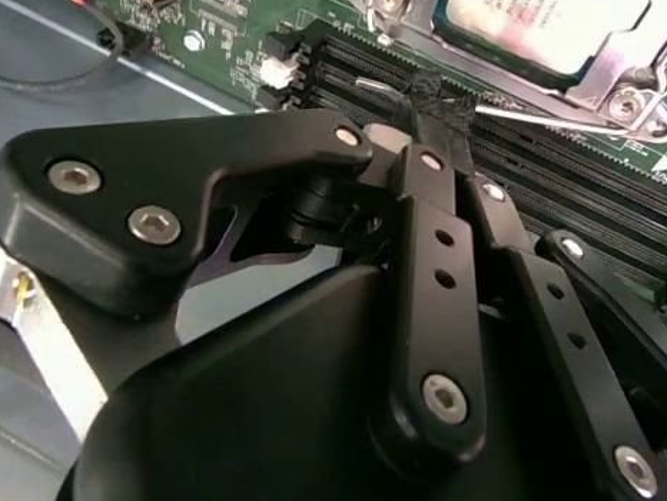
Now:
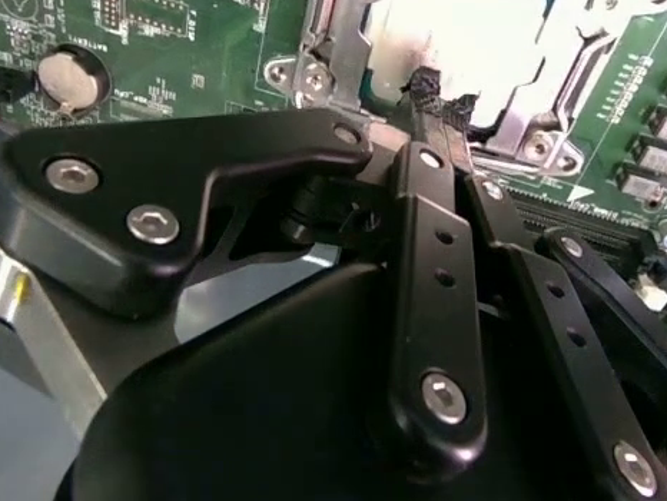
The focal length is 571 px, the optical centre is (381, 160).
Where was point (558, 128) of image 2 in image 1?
[654, 87]
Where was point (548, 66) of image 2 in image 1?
[654, 13]
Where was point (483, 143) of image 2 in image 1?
[562, 92]
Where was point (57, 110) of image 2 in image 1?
out of view
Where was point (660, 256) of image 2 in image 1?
out of view
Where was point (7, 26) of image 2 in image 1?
out of view
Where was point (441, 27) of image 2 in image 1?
out of view
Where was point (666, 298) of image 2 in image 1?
out of view
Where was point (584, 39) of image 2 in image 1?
out of view
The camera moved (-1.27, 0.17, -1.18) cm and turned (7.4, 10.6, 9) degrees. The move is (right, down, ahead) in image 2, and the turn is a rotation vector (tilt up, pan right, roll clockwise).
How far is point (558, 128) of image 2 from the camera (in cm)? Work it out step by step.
In image 1: (654, 87)
Lens distortion: small
Without the rotation = (654, 87) rotated by (-7.4, -10.6, -9) degrees = (524, 133)
Disparity in x = 524 - 558 = -34 px
Pixels from centre = 524 - 381 = 143 px
Depth = (focal length × move right - pixels from centre × move ahead) / disparity = (571 × (-1.27) - 143 × (-1.18)) / (-34) = (-725.17 - (-168.74)) / (-34) = -556.43 / (-34) = 16.4 cm
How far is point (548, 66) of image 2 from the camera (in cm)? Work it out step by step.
In image 1: (654, 13)
Lens distortion: small
Without the rotation = (654, 13) rotated by (-7.4, -10.6, -9) degrees = (510, 67)
Disparity in x = 510 - 548 = -38 px
Pixels from centre = 510 - 381 = 129 px
Depth = (focal length × move right - pixels from centre × move ahead) / disparity = (571 × (-1.27) - 129 × (-1.18)) / (-38) = (-725.17 - (-152.22)) / (-38) = -572.95 / (-38) = 15.1 cm
